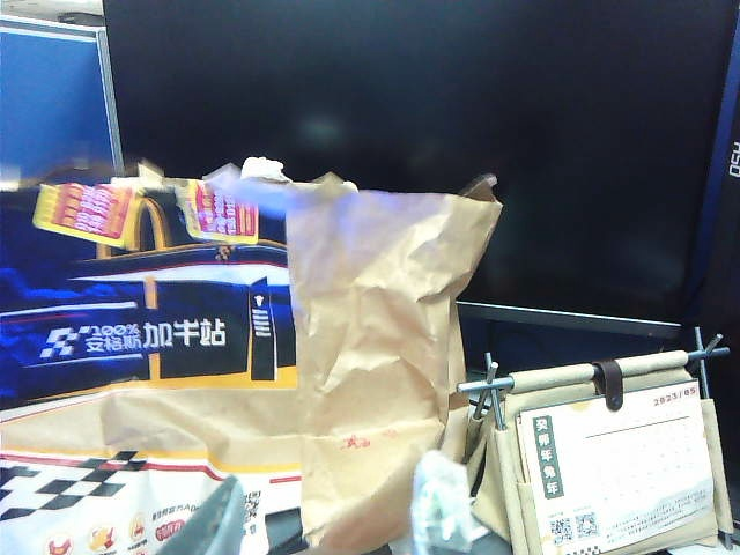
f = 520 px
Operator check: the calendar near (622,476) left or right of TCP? right
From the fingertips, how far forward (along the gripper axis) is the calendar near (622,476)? 8.3 inches
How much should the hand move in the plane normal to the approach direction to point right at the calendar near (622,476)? right 7.7 inches, down 10.5 inches
